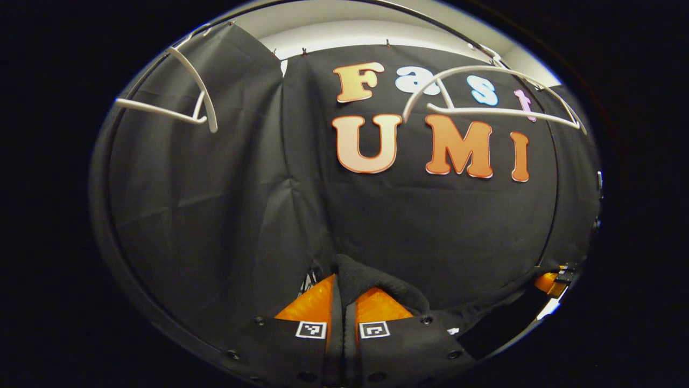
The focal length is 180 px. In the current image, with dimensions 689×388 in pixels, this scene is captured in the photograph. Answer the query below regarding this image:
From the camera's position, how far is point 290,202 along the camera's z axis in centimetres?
90.4

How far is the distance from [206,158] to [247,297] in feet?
2.279

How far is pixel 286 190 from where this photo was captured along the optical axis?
0.881 m

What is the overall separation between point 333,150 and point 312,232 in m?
0.549

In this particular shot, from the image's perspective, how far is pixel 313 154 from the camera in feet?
3.078

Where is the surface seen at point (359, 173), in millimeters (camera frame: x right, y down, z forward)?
(81, -132, 855)

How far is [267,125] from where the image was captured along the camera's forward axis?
2.523 ft

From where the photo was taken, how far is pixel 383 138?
2.547 ft

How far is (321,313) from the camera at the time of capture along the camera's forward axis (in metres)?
0.075

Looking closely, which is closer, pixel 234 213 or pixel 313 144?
pixel 234 213

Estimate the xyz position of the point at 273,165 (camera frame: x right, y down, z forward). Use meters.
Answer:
(-0.354, -0.177, 0.815)

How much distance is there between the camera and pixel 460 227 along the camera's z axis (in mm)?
701

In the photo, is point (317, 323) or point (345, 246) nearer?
point (317, 323)

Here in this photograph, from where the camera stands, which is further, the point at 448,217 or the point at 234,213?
the point at 448,217

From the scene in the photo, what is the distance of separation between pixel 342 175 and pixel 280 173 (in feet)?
1.079

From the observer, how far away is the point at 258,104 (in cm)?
67.9

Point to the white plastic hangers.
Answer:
[485, 105]

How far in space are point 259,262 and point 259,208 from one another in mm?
295
